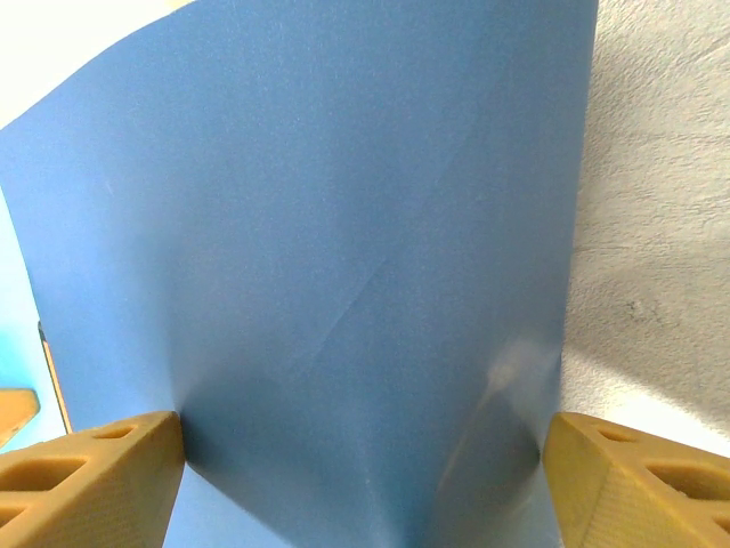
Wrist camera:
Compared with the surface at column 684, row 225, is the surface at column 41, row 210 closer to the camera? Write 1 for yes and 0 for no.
0
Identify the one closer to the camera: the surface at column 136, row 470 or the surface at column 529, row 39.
the surface at column 529, row 39
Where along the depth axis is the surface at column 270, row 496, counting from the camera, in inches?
Somewhere near 3.2 in.
